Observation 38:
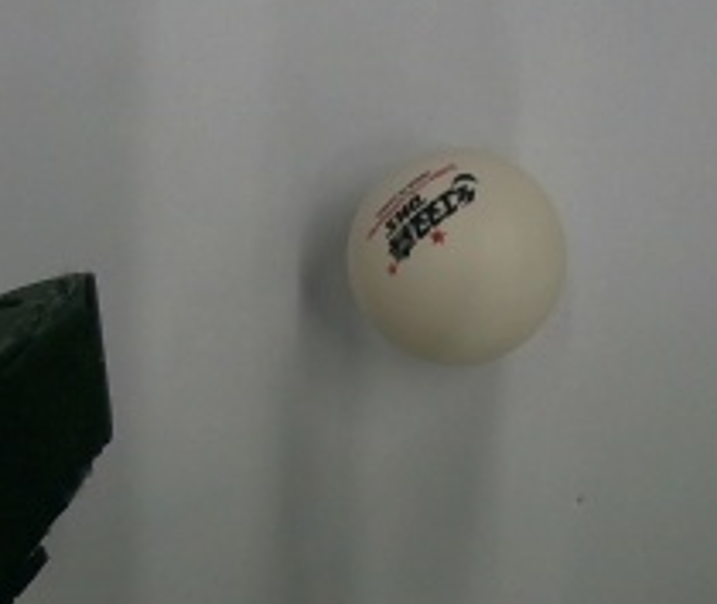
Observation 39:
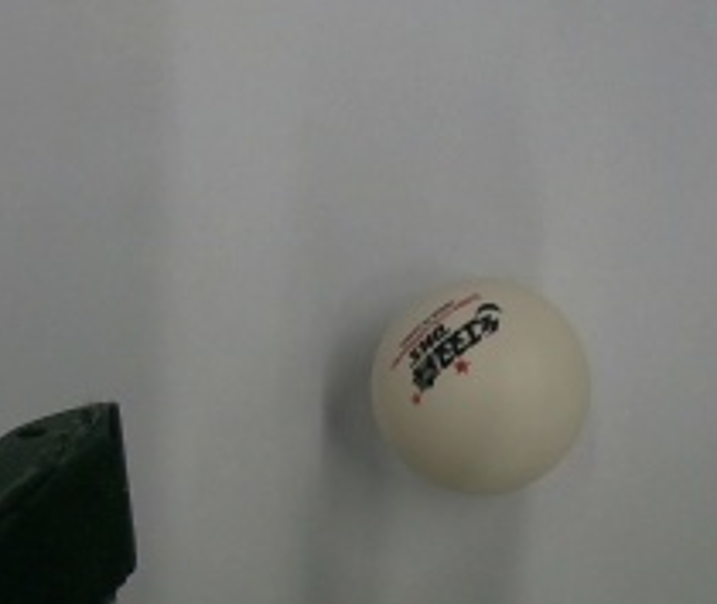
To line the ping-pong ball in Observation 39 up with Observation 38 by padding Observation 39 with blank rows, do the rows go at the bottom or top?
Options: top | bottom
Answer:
bottom
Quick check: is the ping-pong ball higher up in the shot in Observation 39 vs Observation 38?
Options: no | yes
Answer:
no
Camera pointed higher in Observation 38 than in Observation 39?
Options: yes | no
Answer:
no
